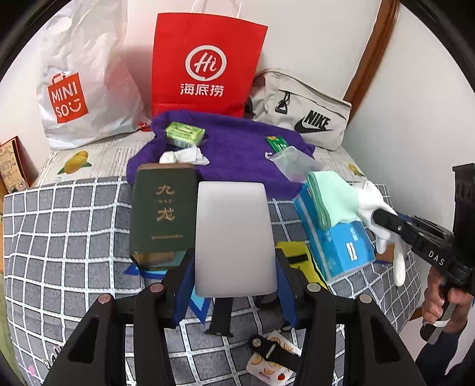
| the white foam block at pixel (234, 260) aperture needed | 5 cm |
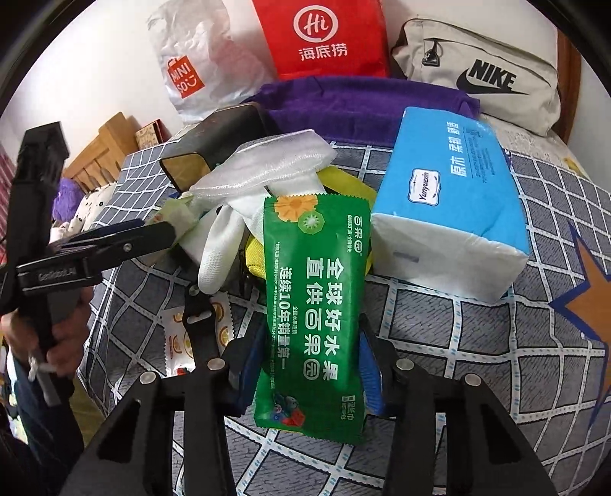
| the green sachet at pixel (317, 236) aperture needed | 4 cm |
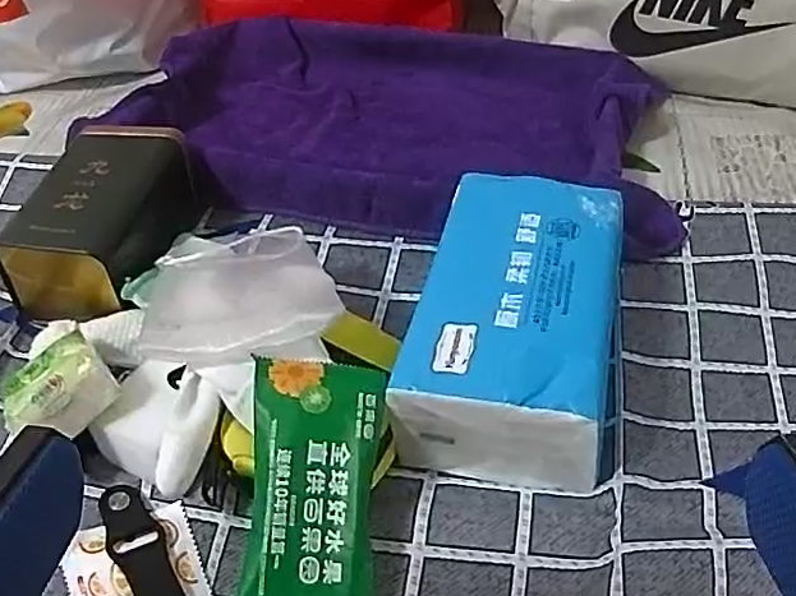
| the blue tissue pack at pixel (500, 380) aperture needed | 9 cm |
